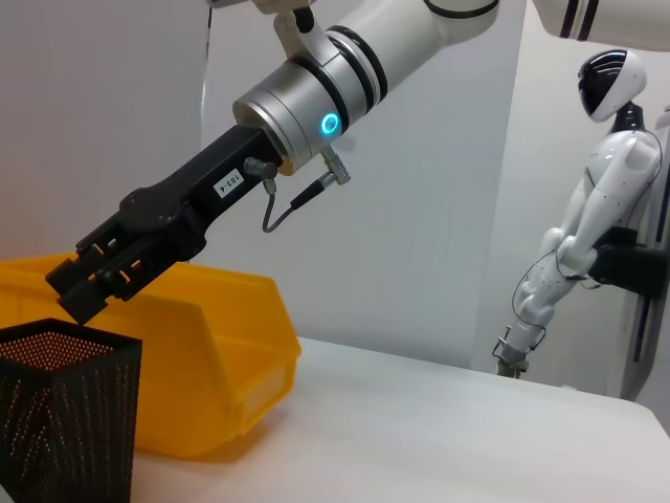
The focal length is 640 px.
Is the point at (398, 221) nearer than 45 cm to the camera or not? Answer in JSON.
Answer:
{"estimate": false}
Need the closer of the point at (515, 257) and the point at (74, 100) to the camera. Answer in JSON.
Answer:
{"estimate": "point at (74, 100)"}
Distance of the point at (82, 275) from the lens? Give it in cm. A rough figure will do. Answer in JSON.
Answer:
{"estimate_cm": 40}
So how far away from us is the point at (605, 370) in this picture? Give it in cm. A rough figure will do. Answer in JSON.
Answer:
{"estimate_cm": 242}
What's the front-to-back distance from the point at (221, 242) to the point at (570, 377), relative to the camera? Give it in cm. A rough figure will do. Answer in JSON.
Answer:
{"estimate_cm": 158}
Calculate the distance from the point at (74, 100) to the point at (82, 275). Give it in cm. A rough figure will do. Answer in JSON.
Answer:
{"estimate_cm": 30}
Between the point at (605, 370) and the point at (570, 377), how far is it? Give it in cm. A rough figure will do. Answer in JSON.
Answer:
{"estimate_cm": 13}
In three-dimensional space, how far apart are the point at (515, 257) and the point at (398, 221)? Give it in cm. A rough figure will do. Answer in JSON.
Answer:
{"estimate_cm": 183}
